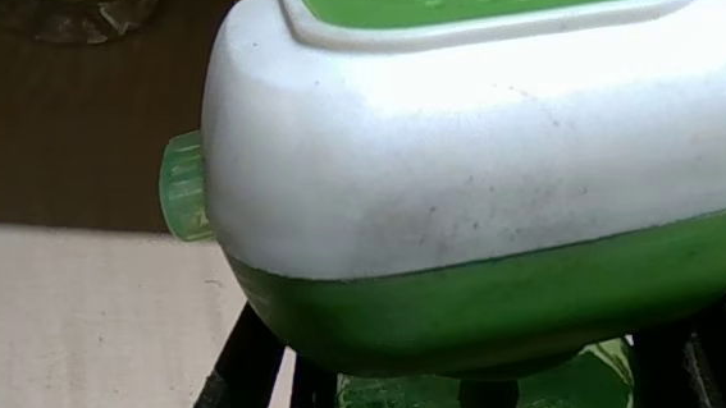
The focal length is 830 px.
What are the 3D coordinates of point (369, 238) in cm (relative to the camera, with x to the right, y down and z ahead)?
(0.1, 0.3, 6.8)

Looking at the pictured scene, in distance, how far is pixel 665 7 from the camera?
0.074 m

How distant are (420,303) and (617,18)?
31 mm

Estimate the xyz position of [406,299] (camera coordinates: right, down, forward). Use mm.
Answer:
(4, 8, 71)

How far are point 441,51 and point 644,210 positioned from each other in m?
0.022

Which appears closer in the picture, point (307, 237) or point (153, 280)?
point (307, 237)

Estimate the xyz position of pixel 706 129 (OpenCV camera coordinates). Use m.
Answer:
(0.029, -0.006, 0.070)

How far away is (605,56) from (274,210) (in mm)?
31

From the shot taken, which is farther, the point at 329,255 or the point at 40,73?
the point at 40,73

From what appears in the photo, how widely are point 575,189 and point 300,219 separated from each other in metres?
0.023

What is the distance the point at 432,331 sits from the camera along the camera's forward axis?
2.89 inches

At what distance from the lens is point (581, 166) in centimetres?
6.8

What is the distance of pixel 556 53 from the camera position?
0.230 feet

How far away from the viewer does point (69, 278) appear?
236 mm

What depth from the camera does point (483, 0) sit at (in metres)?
0.076

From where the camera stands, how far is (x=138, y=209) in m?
0.259

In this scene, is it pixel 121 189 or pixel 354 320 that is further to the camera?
pixel 121 189

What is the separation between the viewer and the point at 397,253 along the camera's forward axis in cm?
6.9

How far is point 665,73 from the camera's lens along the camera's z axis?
70 millimetres

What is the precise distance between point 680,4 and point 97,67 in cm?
25.5

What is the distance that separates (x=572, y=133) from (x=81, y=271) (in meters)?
0.198
